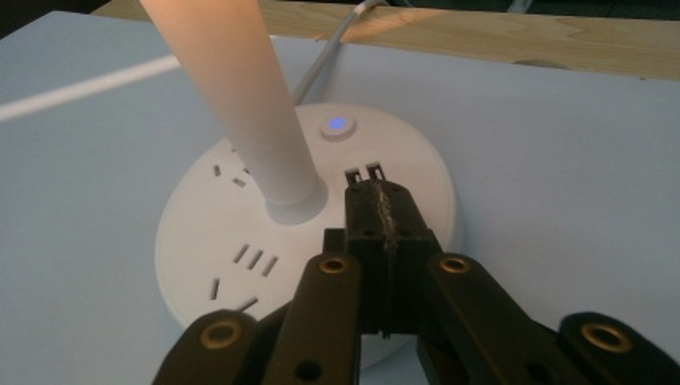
In camera coordinates, the blue-lit button @ (x=337, y=124) has a depth of 15.2 cm.
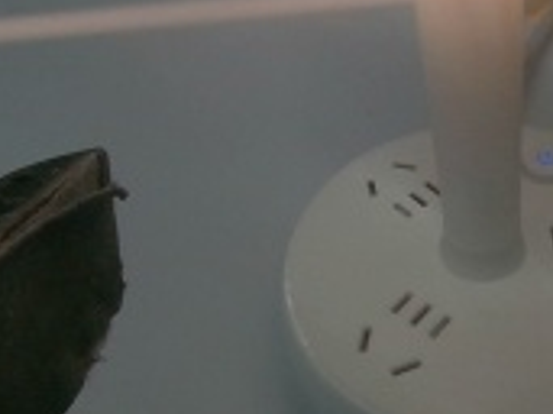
In camera coordinates, the blue-lit button @ (x=544, y=156) has a depth of 21.1 cm.
